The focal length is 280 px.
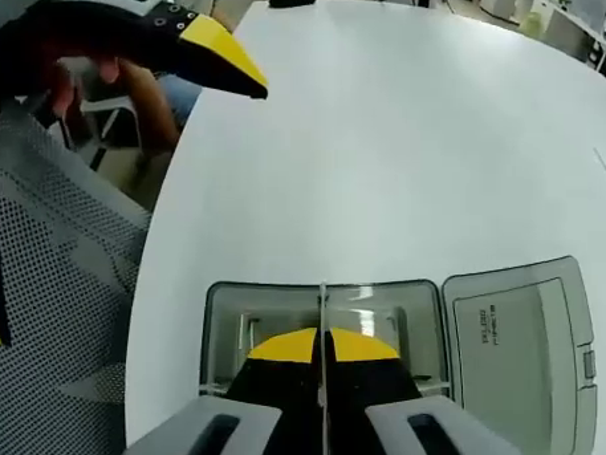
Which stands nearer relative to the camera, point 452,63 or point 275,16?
point 452,63

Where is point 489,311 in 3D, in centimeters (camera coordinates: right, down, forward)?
(10.5, 5.0, 12.8)

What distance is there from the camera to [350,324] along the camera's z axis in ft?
0.52

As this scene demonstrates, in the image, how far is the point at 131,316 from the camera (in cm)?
16.9

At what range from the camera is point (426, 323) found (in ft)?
0.42

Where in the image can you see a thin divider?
[324,304]

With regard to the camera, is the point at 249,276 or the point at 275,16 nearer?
the point at 249,276

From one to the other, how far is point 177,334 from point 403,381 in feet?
0.49

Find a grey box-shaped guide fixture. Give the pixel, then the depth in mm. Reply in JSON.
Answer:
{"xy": [222, 326], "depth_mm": 132}

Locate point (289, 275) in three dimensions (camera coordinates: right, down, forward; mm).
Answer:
(-9, 32, 183)

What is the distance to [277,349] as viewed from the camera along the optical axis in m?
0.09

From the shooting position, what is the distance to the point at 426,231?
194mm

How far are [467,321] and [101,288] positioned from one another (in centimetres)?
24.7

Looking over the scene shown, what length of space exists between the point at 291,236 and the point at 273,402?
0.460 feet

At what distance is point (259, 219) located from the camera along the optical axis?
204 mm

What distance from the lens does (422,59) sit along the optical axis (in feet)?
1.05

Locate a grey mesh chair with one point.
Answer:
(39, 320)

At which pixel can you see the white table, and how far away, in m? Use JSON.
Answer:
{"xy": [423, 121], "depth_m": 0.253}

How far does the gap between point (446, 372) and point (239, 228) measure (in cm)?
16.2

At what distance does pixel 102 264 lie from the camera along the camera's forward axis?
0.572ft

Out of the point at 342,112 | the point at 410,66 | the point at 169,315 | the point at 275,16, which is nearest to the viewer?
the point at 169,315
